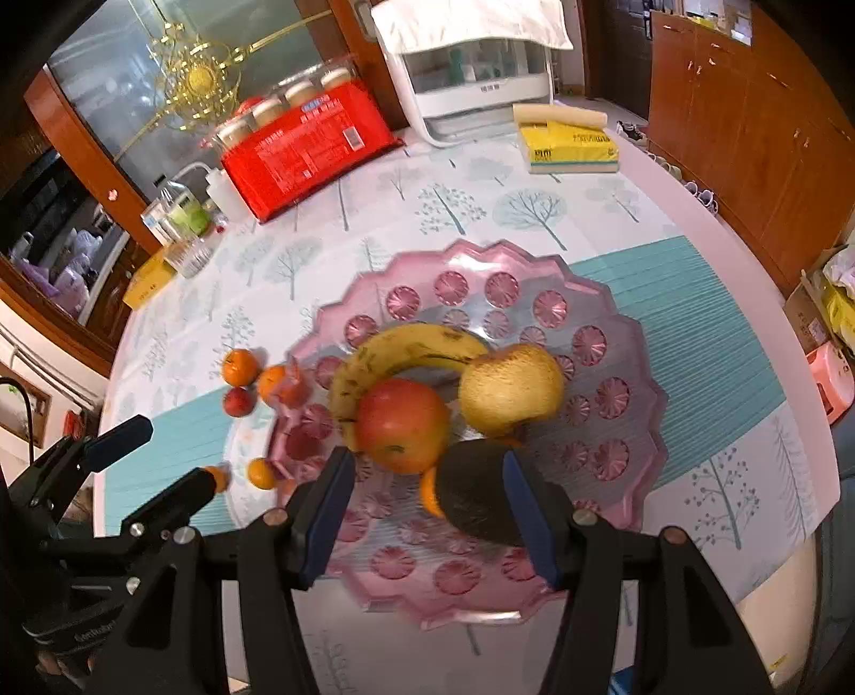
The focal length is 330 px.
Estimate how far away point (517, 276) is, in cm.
24.9
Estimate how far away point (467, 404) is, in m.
0.22
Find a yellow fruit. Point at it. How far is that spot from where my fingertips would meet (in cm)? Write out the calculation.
Where the fingertips would meet: at (431, 457), depth: about 12.9 cm
Yellow fruit: at (512, 387), depth: about 19.2 cm
Ahead = object depth - fingertip depth = 19.2 - 12.9 = 6.3 cm
Right of the fingertips: about 4.9 cm
Down from the fingertips: about -2.5 cm
Total distance = sqrt(ahead^2 + right^2 + down^2) = sqrt(6.3^2 + 4.9^2 + (-2.5)^2) = 8.4 cm
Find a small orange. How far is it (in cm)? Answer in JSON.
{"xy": [239, 365], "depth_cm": 31.5}
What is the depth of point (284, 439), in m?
0.22
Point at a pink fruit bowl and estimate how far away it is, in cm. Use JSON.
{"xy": [396, 556], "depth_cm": 18.9}
